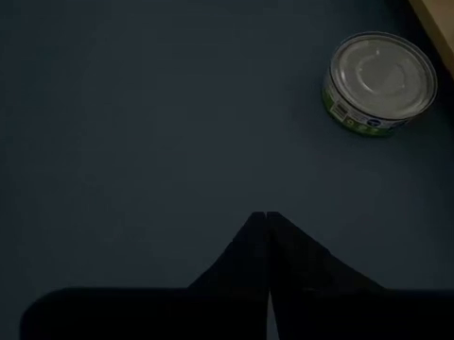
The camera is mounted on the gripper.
To grasp the silver-lidded can at (380,76), the gripper must open about 3.2 inches.
The distance between the lens and the silver-lidded can at (380,76) is 9.5 inches.
